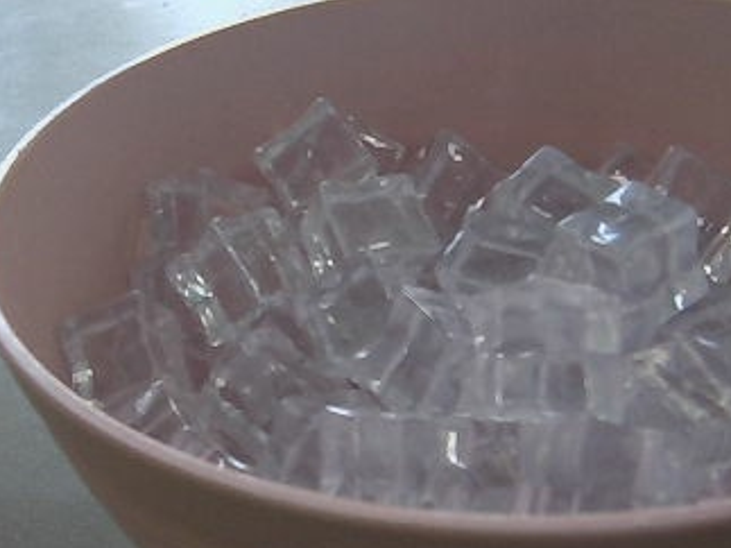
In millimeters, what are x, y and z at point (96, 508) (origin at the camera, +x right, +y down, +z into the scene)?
(-70, 61, 268)

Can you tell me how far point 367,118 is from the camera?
0.306 m

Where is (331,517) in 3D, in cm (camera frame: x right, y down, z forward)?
(-0.4, 3.2, 13.5)

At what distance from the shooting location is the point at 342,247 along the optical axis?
0.250m

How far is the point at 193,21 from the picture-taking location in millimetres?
561

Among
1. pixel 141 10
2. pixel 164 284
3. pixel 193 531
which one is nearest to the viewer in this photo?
pixel 193 531

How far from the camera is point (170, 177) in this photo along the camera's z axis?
274mm

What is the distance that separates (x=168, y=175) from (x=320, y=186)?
0.134 feet

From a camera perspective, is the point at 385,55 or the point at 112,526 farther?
the point at 385,55

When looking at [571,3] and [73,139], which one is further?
[571,3]

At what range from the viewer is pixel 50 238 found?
23.6cm

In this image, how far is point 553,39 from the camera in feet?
0.953

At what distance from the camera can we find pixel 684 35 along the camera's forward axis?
0.270 meters

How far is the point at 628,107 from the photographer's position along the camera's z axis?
28.3cm

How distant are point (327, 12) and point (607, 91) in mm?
79

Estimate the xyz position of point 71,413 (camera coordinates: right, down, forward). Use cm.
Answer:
(-4.5, 2.1, 15.6)

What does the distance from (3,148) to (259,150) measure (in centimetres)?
20.5

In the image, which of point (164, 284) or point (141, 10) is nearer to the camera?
point (164, 284)

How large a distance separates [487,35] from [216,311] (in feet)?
0.374

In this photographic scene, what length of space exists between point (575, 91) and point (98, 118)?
0.126 meters

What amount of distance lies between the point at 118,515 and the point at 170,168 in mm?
122

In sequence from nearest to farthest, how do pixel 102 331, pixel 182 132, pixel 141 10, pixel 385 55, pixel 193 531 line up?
1. pixel 193 531
2. pixel 102 331
3. pixel 182 132
4. pixel 385 55
5. pixel 141 10

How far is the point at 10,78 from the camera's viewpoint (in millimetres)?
516
